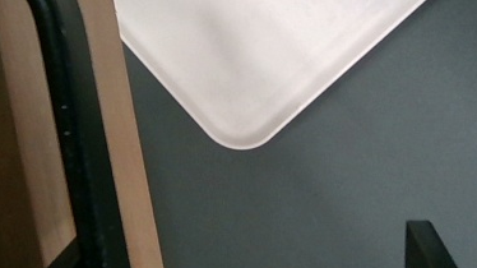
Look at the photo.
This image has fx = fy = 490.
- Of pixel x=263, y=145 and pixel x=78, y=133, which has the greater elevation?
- pixel x=78, y=133
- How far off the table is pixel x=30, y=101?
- 23.5 centimetres
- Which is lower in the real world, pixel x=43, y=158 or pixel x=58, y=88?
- pixel x=43, y=158
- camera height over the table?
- 37.9 centimetres
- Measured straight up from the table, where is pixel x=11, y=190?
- 25.3 centimetres
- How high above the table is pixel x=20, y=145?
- 24.5 centimetres
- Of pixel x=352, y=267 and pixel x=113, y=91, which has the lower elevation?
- pixel x=352, y=267
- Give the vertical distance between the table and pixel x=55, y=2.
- 26.6 centimetres
